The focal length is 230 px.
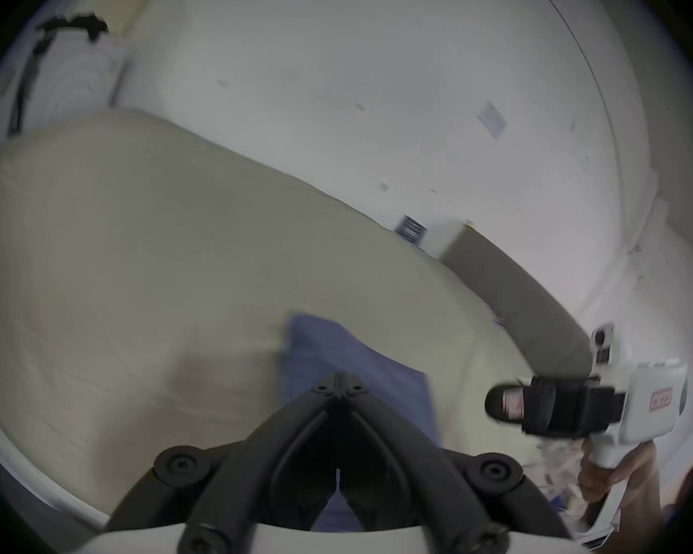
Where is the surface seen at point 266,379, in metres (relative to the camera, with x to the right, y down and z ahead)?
(-0.081, 0.104, 0.205)

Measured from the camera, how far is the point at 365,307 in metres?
0.42

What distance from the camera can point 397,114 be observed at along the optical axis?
95.3 cm

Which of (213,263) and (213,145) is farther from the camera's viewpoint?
(213,145)

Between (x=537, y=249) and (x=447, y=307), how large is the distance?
1.84 m

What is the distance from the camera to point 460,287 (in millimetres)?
1054

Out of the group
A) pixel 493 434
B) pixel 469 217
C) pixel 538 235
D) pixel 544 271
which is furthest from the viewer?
pixel 544 271

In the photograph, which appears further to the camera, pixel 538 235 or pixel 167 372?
pixel 538 235

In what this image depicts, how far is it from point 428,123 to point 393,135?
0.22 m

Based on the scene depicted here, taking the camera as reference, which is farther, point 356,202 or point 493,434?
point 356,202

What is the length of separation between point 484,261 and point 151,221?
135.7cm

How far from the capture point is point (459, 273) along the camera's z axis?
1.23 m

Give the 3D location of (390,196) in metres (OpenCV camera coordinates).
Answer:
(0.249, -0.456, 1.216)

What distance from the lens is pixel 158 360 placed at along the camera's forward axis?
14.8cm

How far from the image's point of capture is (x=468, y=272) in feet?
3.87

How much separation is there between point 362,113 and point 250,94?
0.55 m

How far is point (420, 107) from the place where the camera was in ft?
3.08

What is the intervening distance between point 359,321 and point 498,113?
1557 millimetres

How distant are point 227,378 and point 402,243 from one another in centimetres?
100.7

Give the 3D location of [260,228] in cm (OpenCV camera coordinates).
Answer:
(-17.1, -9.6, 42.4)

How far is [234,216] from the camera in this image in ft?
1.32

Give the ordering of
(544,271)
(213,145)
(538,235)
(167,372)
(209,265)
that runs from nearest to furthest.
1. (167,372)
2. (209,265)
3. (213,145)
4. (538,235)
5. (544,271)

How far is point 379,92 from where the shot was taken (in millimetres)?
871
